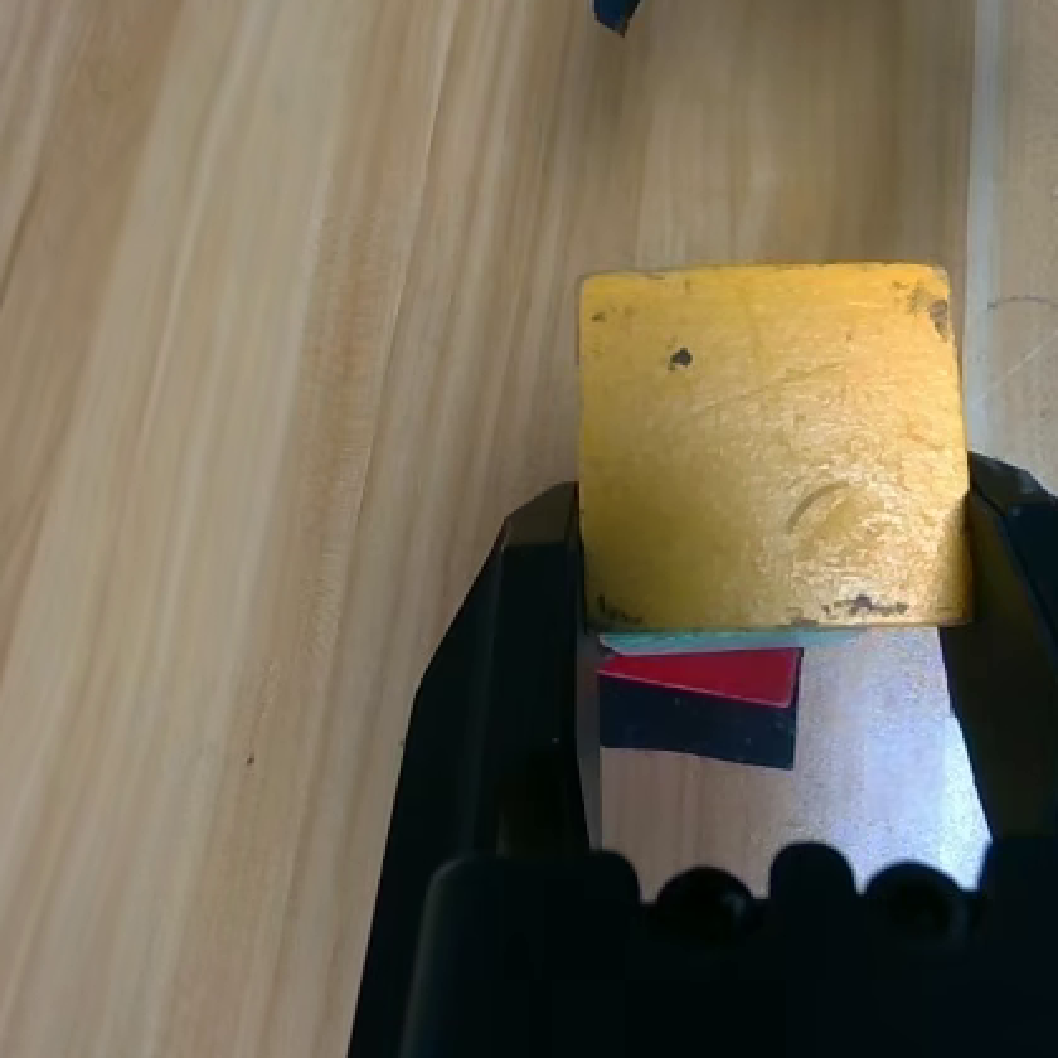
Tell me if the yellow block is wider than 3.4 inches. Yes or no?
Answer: No
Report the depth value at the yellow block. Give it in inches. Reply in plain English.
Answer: I'd estimate 3.9 inches.
